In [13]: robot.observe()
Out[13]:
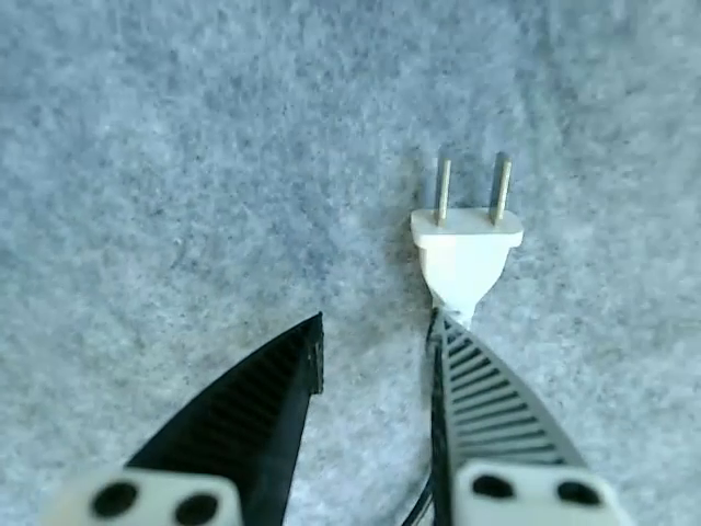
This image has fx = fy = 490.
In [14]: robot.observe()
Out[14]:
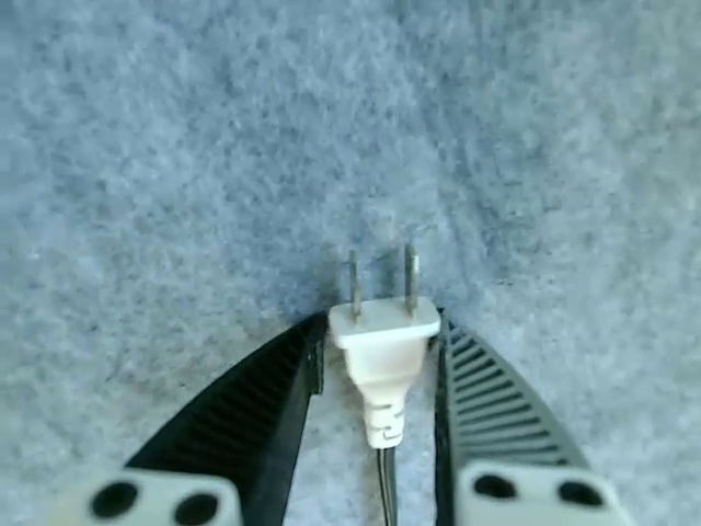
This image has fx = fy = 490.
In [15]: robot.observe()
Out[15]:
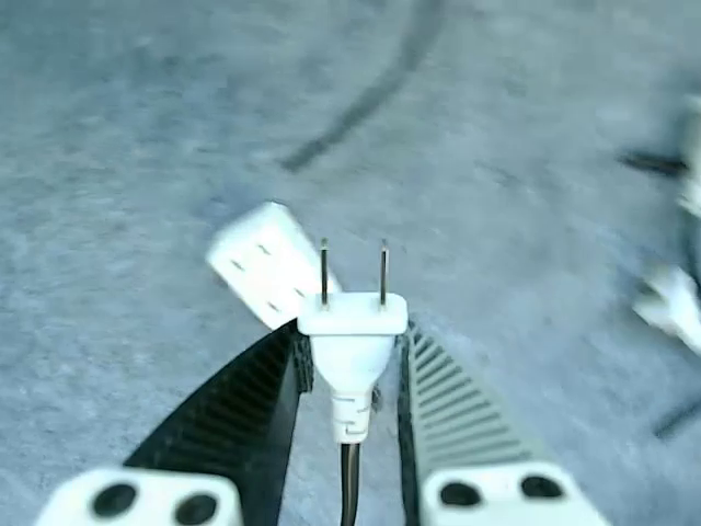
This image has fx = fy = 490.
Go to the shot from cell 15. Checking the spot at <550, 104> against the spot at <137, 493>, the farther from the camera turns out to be the spot at <550, 104>.
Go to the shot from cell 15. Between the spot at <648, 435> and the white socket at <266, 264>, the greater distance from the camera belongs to the spot at <648, 435>.
